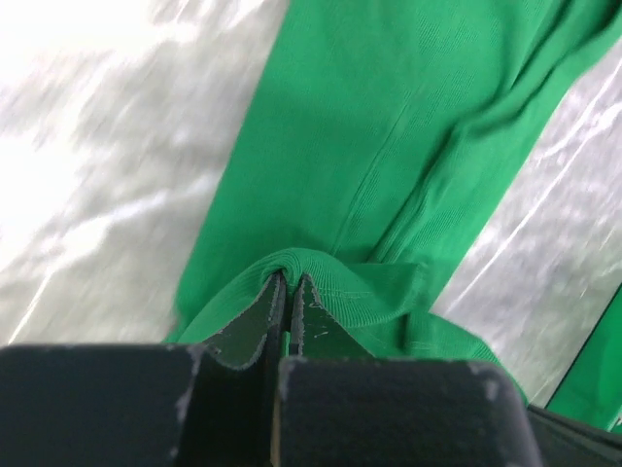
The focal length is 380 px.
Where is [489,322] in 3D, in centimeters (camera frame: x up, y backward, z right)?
(-7.9, -34.6, 16.5)

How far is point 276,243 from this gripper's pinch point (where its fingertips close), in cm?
7.6

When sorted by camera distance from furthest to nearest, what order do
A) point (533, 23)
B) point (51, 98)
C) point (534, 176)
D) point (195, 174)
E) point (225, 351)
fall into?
point (534, 176) > point (533, 23) > point (195, 174) > point (51, 98) > point (225, 351)

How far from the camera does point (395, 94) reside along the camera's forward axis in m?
0.217

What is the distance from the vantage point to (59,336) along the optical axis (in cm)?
19.8

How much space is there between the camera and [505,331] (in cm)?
36.3

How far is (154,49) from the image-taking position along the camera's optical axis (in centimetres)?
16.6

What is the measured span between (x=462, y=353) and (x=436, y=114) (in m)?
0.146

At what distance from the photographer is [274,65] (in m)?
0.187

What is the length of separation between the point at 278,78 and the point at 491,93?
0.139 m

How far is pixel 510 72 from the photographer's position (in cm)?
23.4

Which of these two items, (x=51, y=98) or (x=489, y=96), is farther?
(x=489, y=96)

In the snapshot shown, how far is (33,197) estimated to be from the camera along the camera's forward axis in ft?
0.558

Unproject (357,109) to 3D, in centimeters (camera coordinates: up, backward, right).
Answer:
(7.1, -21.2, 2.7)

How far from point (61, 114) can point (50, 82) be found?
0.042 feet

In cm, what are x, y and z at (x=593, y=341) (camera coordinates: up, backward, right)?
(-12.0, -43.0, 32.5)

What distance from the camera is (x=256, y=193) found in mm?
208

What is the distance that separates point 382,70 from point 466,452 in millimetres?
212

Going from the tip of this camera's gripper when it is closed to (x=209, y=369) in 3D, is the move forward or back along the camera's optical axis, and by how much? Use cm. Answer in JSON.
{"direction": "back", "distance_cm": 11.0}

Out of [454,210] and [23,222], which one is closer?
[23,222]

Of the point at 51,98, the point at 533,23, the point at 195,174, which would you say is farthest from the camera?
the point at 533,23

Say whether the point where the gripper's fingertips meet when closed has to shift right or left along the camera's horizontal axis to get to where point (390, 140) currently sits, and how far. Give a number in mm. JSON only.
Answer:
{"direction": "right", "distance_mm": 54}

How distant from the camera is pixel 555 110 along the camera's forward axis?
0.277 metres

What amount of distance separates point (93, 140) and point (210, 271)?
88 mm

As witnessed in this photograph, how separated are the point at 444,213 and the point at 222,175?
0.152 metres

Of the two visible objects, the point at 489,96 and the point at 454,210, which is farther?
the point at 454,210

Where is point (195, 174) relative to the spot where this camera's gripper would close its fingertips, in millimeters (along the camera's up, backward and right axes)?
(49, -45, -52)
